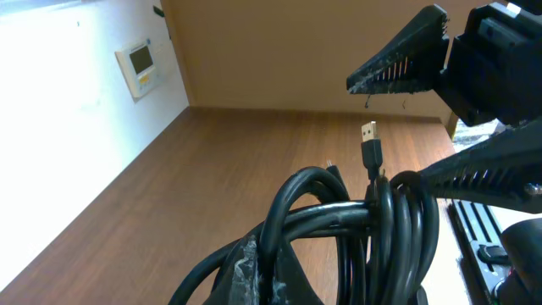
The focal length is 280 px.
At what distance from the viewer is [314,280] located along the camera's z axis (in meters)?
0.429

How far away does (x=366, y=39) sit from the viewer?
712 mm

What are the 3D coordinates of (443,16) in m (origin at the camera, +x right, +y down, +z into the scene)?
(0.116, -0.092, 0.184)

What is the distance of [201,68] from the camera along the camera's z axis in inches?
35.14

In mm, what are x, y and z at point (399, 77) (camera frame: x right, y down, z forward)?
(102, -60, 219)

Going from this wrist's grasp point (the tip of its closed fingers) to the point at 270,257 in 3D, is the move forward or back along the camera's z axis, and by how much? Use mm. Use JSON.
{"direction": "back", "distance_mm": 18}

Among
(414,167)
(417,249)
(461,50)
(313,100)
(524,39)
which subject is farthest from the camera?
(313,100)

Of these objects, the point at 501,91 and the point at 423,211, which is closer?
the point at 423,211

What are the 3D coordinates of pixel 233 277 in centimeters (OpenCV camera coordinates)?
(-0.9, 2.9, 6.5)

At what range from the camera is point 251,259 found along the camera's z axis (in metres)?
0.074

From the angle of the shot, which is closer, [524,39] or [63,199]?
[524,39]

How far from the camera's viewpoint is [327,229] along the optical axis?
0.372 feet

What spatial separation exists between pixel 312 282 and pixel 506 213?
374mm

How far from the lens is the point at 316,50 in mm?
763

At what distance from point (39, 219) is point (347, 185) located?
605 mm

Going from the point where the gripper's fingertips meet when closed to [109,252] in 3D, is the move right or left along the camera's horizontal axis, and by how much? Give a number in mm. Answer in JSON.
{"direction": "left", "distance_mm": 298}

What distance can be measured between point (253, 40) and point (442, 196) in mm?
743

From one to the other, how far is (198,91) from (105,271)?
633 mm

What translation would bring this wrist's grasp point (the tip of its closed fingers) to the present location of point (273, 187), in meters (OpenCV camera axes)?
(0.006, 0.042, 0.510)

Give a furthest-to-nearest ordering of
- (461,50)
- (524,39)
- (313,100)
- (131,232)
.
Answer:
1. (313,100)
2. (131,232)
3. (461,50)
4. (524,39)

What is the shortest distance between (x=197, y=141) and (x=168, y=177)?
0.158 metres

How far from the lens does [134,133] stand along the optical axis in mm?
728

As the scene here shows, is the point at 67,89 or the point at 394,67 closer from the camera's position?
the point at 394,67

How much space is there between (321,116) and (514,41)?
0.687m

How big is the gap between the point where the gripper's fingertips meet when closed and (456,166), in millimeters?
107

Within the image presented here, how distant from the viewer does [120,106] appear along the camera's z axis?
26.66 inches

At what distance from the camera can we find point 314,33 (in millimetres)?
737
